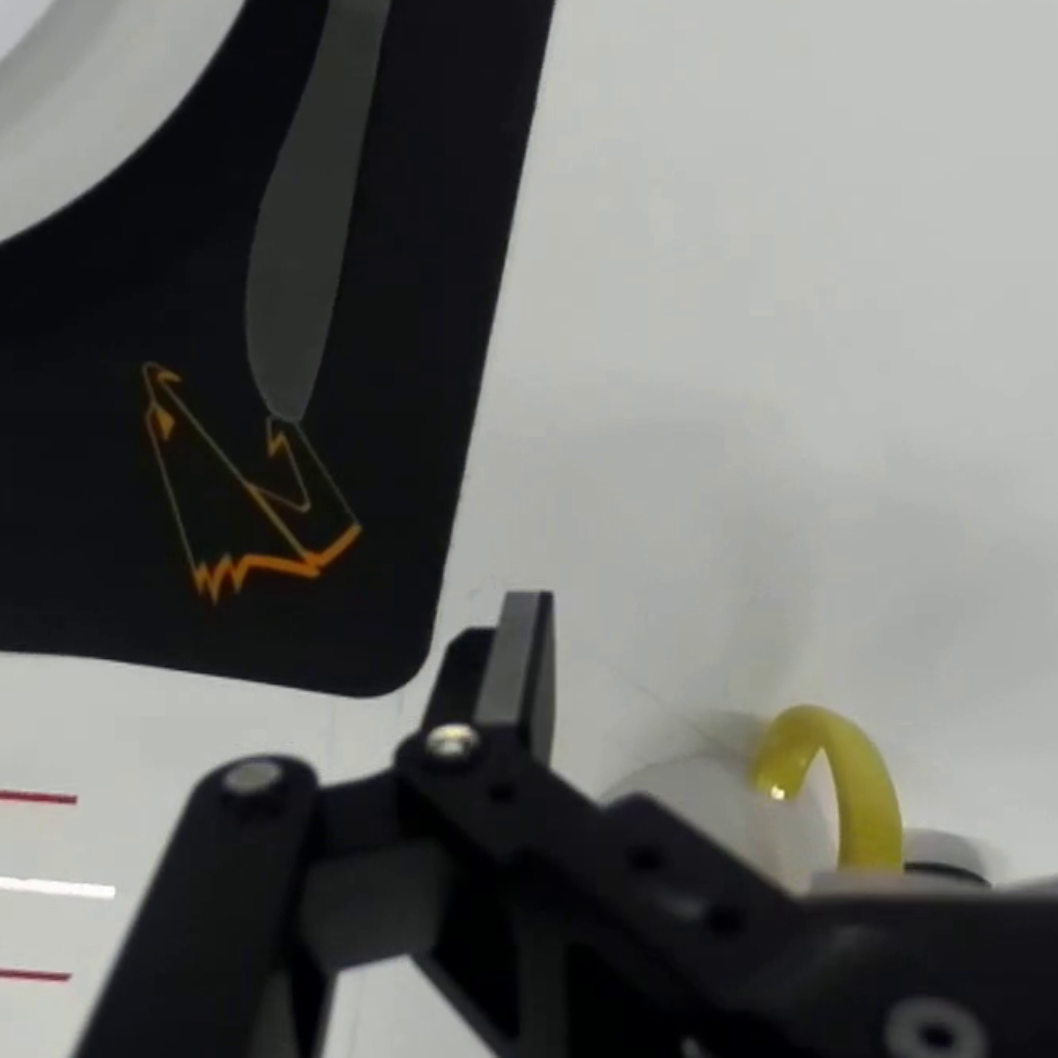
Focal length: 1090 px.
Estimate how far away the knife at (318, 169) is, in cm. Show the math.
Physical span ≈ 1.8 cm
Opposite edges: (276, 161), (356, 177)
Span in pixels = √((356 − 276)² + (177 − 161)²) = 82 px
Depth = focal length × physical span ÷ span in pixels = 1090 × 1.8 ÷ 82 = 23.9 cm
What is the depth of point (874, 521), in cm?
29.7
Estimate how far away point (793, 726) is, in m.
0.305
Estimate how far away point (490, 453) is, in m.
0.281
